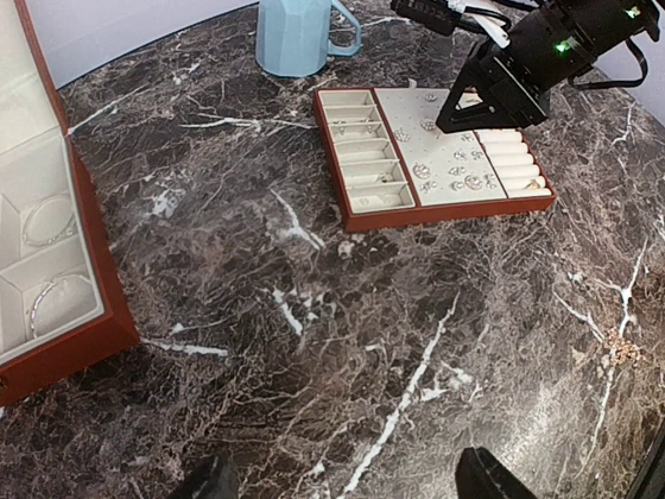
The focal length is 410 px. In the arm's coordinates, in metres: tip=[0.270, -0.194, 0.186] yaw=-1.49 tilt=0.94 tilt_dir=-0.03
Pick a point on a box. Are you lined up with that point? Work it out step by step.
Box: pixel (403, 172)
Where the gripper would land if lowered straight down: (307, 469)
Error right in the picture: about 0.075 m
Error up in the picture: about 0.232 m
Picture right, in the arm's axes = (cos(yaw), sin(yaw)) = (cos(-1.49), sin(-1.49)) = (0.081, -0.997)
Picture up, in the arm's axes = (-sin(yaw), cos(yaw)) = (0.997, 0.081)
Move = error right * picture right + error up * picture up = 0.075 * (0.081, -0.997) + 0.232 * (0.997, 0.081) = (0.237, -0.056) m
Goal = tip + move = (0.270, -0.194) + (0.237, -0.056) = (0.507, -0.250) m
Length of the move = sqrt(0.237^2 + (-0.056)^2) = 0.244 m
Lined up (within 0.02 m)? 0.244 >= 0.02, so no
